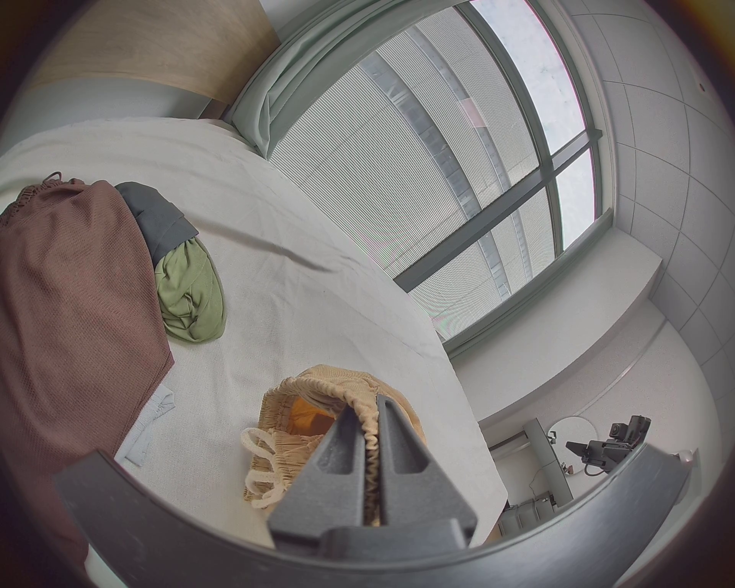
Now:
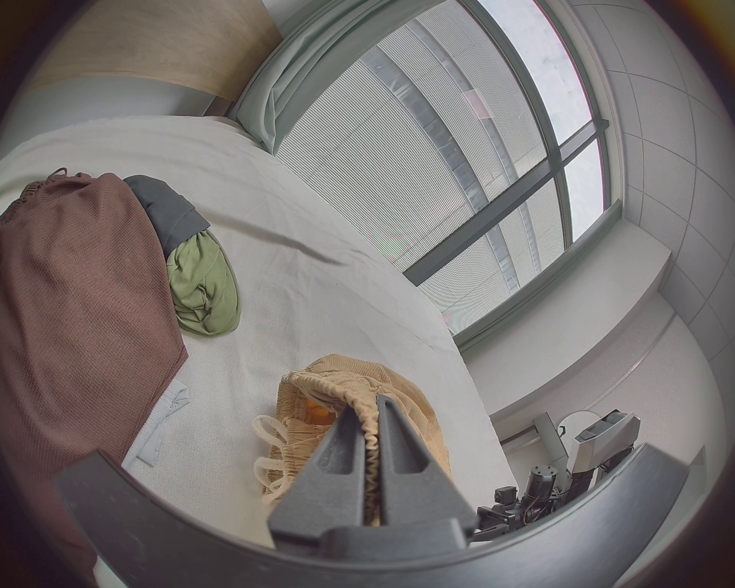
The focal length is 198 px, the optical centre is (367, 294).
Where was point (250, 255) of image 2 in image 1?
[238, 263]
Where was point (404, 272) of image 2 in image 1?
[395, 279]
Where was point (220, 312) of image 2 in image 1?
[205, 320]
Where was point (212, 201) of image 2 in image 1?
[202, 208]
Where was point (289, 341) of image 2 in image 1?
[274, 349]
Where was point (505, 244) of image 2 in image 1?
[497, 251]
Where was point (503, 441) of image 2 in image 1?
[492, 447]
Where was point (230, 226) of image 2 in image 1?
[219, 233]
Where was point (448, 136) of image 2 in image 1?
[443, 143]
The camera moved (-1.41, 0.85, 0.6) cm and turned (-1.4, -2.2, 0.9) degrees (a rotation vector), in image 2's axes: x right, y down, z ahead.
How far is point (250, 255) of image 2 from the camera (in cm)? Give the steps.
Same point in image 1: (238, 263)
Lens distortion: too large to triangulate
Depth by eye ≈ 33.1 cm
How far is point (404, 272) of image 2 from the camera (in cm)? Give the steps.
Same point in image 1: (395, 279)
Lens distortion: small
Corrected for the turn = (395, 279) rotated by (1.4, 2.2, -0.9) degrees = (403, 274)
Disparity in y = 274 - 272 = 2 px, too small to triangulate
Depth by eye ≈ 158.0 cm
